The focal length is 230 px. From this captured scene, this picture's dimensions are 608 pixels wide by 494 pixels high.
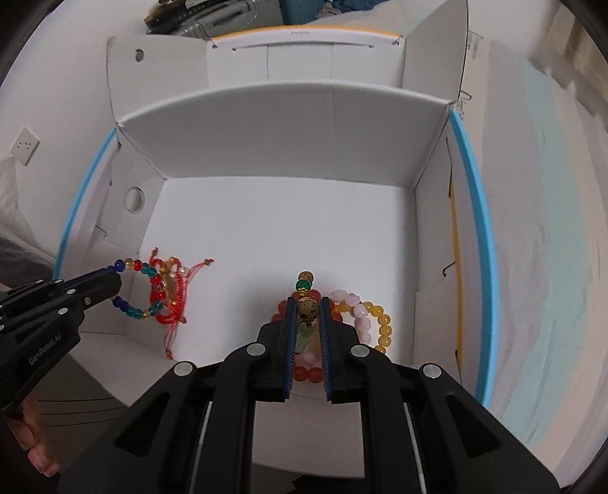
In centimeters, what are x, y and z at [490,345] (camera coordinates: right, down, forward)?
(8.6, 4.7, 7.9)

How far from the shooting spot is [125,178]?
0.203 m

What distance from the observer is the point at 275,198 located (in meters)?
0.248

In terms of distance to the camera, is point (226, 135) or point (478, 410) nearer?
point (478, 410)

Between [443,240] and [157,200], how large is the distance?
331 mm

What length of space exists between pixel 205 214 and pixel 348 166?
0.167m

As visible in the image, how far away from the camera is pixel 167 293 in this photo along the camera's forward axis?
212mm

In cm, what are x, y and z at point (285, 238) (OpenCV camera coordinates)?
(-2.4, -0.9, 23.1)

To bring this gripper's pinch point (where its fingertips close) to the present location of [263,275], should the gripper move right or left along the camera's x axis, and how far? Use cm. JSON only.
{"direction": "left", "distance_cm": 4.5}

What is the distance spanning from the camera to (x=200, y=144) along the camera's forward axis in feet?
0.692

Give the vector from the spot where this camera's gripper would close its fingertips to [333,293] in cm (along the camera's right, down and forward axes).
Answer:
(1.9, 0.2, 6.8)

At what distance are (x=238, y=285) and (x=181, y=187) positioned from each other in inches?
6.25

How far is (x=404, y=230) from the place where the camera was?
223mm

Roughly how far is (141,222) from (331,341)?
0.283 metres

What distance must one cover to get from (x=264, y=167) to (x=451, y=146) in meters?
0.186

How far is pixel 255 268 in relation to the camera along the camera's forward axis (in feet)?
0.733

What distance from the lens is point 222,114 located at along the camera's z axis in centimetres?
17.5

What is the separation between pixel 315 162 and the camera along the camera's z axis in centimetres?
22.5

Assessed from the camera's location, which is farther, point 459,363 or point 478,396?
point 459,363

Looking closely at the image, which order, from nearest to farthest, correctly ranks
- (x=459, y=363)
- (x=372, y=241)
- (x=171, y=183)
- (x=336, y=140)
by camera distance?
1. (x=459, y=363)
2. (x=336, y=140)
3. (x=372, y=241)
4. (x=171, y=183)

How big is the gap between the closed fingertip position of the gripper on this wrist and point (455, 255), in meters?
0.098

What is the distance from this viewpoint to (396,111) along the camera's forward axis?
151 millimetres

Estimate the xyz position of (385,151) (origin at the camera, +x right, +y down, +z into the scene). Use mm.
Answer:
(69, -89, 194)

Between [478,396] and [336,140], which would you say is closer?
[478,396]

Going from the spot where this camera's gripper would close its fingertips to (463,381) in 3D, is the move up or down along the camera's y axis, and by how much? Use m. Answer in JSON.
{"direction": "down", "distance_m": 0.035}

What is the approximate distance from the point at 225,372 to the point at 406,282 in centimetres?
18.6

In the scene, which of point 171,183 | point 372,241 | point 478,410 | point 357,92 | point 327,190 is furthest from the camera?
point 171,183
